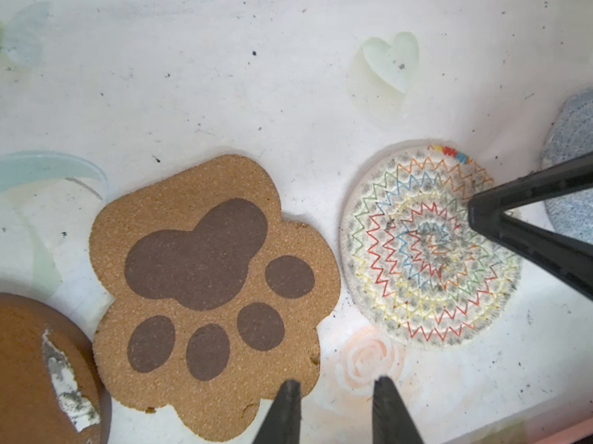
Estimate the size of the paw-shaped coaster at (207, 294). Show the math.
True size: about 11.4 cm
Edges: (161, 181), (257, 410)
Size in the image = sqrt((257 - 161)^2 + (410 - 181)^2) = 248 px
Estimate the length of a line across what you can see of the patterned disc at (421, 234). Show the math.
True size: about 10.5 cm
Edges: (394, 148), (456, 345)
Size in the image = sqrt((456 - 394)^2 + (345 - 148)^2) = 207 px
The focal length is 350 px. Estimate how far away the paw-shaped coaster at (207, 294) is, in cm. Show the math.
Depth = focal length * true size / size in the image = 350 * 11.4 / 248 = 16.1 cm
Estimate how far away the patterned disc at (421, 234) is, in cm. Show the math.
Depth = focal length * true size / size in the image = 350 * 10.5 / 207 = 17.8 cm
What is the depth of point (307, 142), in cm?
19.0
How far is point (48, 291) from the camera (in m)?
0.17
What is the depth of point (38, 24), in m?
0.17
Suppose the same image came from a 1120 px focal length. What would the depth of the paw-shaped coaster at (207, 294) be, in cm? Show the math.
Depth = focal length * true size / size in the image = 1120 * 11.4 / 248 = 51.5 cm
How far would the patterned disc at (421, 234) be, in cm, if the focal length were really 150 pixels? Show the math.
Depth = focal length * true size / size in the image = 150 * 10.5 / 207 = 7.6 cm
